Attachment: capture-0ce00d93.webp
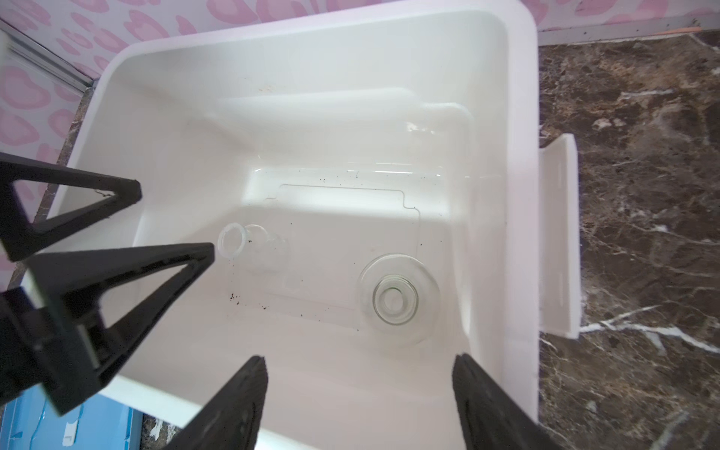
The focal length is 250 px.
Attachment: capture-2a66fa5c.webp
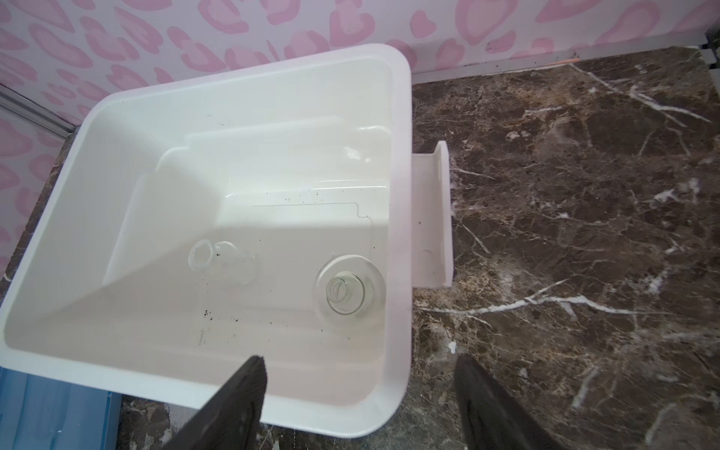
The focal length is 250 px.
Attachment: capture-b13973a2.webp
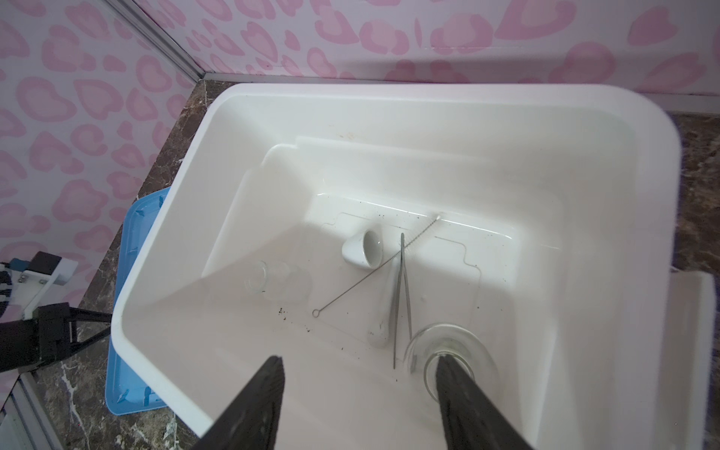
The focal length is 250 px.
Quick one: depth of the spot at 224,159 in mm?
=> 254 mm
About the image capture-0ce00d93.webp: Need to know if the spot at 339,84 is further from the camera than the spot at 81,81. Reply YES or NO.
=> NO
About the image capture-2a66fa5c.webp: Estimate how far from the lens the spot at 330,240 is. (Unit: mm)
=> 336 mm
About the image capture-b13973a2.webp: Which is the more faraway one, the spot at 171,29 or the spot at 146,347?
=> the spot at 171,29
